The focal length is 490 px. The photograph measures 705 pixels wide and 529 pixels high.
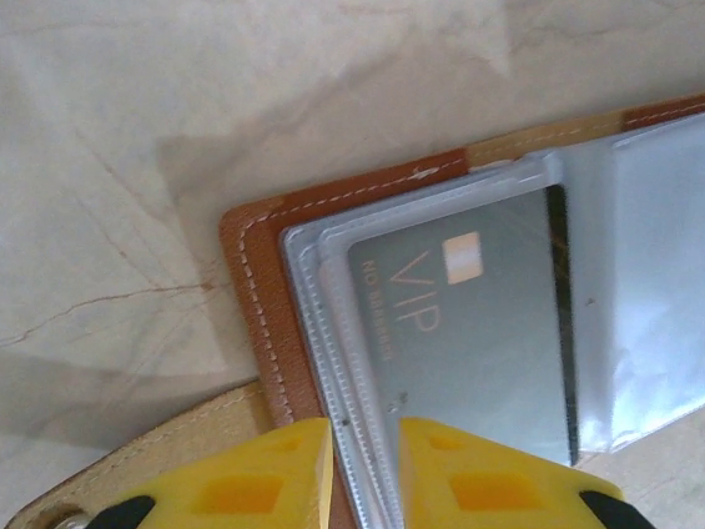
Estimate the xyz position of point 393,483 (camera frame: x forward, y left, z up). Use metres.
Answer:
(0.125, -0.011, -0.056)

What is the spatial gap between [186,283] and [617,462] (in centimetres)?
16.2

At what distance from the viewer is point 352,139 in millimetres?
105

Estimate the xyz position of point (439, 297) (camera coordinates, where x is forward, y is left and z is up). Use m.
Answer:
(0.112, -0.020, -0.008)

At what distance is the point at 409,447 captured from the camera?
77mm

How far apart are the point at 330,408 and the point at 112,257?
0.187ft

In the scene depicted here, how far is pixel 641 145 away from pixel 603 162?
12mm

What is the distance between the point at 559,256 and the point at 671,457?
12.4 cm

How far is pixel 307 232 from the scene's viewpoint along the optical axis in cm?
9.9

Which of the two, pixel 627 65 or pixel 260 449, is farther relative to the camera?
pixel 627 65

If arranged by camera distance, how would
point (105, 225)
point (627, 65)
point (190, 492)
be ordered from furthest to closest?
point (627, 65) → point (105, 225) → point (190, 492)

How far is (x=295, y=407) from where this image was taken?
0.114m

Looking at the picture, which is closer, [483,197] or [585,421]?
[483,197]

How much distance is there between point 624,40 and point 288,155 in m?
0.091

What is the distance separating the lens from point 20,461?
103 millimetres

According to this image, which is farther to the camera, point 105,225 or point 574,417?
point 574,417

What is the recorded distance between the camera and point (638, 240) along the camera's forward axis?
124 mm

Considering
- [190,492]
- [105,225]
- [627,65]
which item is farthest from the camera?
[627,65]

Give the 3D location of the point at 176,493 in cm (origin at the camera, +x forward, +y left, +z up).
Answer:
(6.4, 2.3, -3.0)

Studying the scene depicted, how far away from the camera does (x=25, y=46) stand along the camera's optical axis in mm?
82

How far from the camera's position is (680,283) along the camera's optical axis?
0.441ft

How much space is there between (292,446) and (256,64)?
0.070 metres

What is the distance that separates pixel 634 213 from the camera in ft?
0.398
